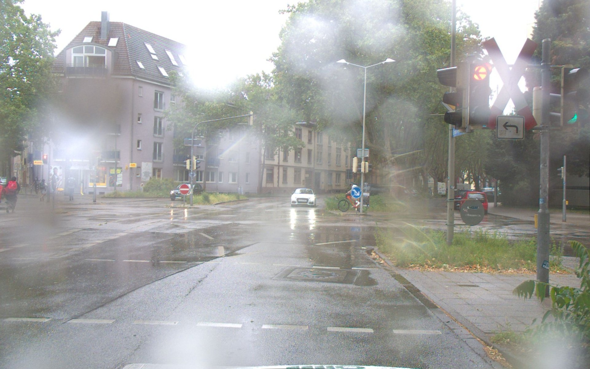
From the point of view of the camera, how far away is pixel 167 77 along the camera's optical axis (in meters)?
57.5

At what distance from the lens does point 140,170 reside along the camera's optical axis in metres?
54.0

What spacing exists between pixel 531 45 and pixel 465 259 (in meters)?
4.10

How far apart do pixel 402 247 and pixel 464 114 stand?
4.34 m

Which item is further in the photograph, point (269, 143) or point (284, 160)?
point (284, 160)

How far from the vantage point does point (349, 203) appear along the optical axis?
30.8m

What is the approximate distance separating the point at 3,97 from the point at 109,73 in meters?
19.5

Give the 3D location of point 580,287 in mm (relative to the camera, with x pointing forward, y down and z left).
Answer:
(7721, 1562, -4360)

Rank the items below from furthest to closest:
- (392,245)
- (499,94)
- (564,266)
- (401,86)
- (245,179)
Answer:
(245,179) > (401,86) > (392,245) > (564,266) > (499,94)

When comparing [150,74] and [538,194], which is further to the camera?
[150,74]

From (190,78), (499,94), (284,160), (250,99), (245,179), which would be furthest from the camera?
(284,160)

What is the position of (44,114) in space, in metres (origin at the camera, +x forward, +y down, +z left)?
(38.82, -4.98, 19.97)

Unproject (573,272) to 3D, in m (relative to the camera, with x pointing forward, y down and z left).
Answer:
(9.12, 1.59, -5.03)

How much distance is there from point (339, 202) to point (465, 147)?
995 inches

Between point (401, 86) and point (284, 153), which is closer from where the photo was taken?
point (401, 86)

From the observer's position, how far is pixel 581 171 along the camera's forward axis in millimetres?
6787

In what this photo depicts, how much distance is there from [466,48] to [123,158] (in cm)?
5019

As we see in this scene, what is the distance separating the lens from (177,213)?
97.1 ft

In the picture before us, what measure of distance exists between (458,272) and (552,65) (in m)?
3.67

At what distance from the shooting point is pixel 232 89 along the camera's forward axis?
54458 mm

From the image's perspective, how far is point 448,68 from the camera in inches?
282

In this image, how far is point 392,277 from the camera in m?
8.27

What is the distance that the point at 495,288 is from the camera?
6978mm
